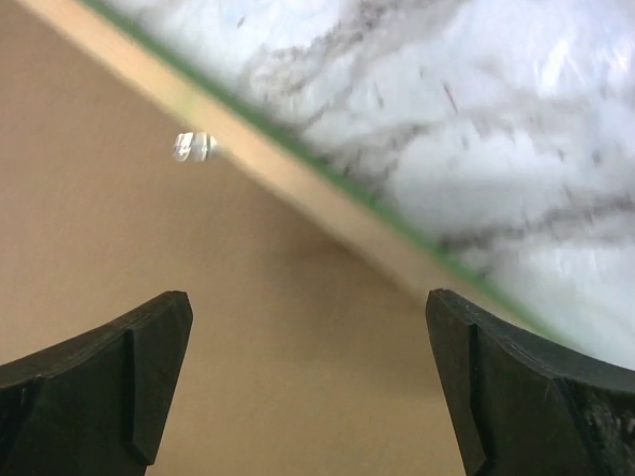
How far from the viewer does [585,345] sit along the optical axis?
0.560 ft

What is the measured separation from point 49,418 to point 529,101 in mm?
167

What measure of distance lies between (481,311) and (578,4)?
108 millimetres

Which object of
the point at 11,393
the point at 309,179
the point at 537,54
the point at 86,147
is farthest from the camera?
the point at 86,147

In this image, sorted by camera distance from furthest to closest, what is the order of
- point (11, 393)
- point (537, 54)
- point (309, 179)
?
point (309, 179), point (537, 54), point (11, 393)

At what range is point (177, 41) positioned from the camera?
0.18m

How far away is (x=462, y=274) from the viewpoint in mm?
174

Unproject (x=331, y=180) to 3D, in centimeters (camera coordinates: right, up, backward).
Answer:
(0.6, 2.4, -18.0)

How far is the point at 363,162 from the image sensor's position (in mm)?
174

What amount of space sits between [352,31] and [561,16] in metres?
0.07

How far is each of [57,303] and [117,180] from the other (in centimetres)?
9.0

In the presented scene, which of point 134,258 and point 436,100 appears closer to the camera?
point 436,100

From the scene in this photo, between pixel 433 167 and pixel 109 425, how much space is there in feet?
0.45

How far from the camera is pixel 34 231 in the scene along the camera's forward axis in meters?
0.23

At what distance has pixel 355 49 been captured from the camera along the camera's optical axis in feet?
0.53

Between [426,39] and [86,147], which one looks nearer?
[426,39]

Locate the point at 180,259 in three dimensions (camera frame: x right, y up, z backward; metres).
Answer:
(-0.069, -0.011, -0.213)

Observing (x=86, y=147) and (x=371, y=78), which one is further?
(x=86, y=147)

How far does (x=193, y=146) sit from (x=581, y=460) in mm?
179

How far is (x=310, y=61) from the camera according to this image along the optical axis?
0.552ft

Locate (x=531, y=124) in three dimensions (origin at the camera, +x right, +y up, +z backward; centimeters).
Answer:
(7.8, 4.1, -15.2)

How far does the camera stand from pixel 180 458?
0.825 ft

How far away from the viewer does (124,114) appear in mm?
198
